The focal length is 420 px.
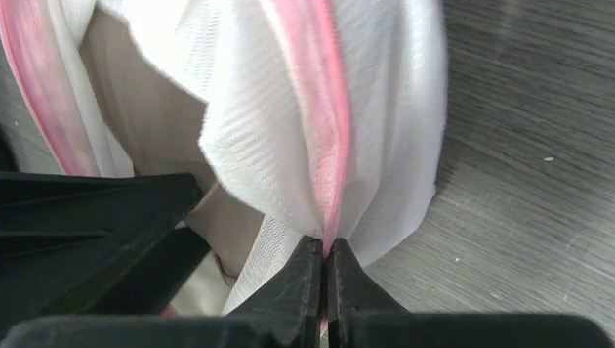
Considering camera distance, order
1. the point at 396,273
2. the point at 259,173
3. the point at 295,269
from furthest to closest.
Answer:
1. the point at 396,273
2. the point at 259,173
3. the point at 295,269

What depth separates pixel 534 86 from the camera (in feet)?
0.448

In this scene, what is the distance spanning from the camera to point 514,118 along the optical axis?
5.65 inches

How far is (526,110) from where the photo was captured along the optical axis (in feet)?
0.460

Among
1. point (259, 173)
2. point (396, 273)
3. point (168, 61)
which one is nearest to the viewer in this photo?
point (259, 173)

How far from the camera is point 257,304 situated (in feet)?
0.279

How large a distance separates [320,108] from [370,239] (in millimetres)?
57

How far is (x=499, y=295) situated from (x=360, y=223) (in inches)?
2.93

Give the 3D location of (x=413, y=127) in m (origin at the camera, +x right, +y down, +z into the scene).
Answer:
(0.036, -0.015, 0.140)

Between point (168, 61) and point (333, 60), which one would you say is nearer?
point (333, 60)

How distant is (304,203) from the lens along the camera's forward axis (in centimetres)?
13.3

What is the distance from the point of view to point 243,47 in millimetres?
122

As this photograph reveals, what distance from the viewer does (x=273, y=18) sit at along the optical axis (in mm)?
121

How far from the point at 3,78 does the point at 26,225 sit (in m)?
0.272

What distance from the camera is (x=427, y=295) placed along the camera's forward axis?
19.3 centimetres

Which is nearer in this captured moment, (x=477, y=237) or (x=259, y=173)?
(x=259, y=173)

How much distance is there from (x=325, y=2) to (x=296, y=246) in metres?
0.076

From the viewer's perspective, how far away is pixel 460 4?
0.141 meters

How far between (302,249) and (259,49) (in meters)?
0.059

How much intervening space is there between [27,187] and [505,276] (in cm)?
18.3

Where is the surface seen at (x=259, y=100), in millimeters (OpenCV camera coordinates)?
(-14, -21, 124)

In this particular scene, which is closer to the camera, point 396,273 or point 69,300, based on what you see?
point 69,300

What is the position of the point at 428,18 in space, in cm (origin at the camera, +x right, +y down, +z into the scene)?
(3.7, -4.7, 12.9)
